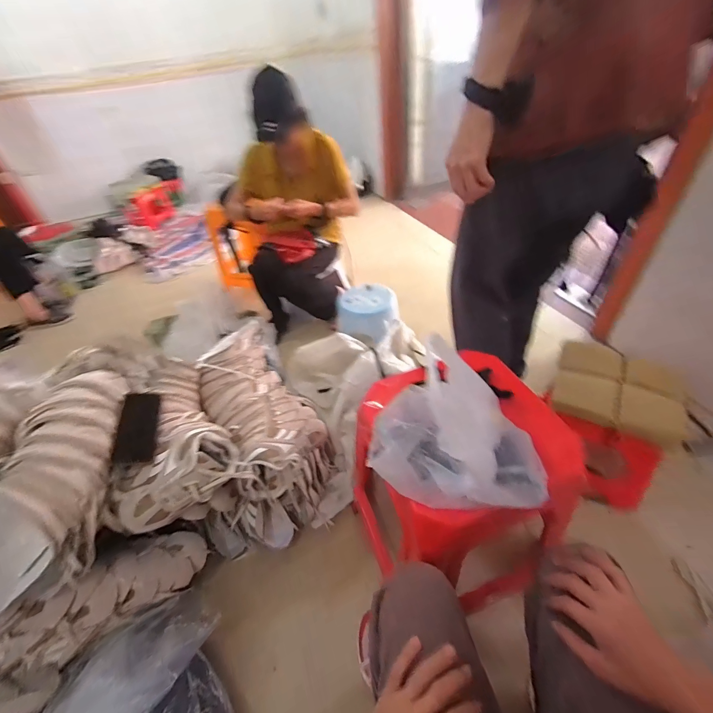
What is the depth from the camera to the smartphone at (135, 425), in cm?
73.4
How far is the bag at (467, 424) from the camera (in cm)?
46.5
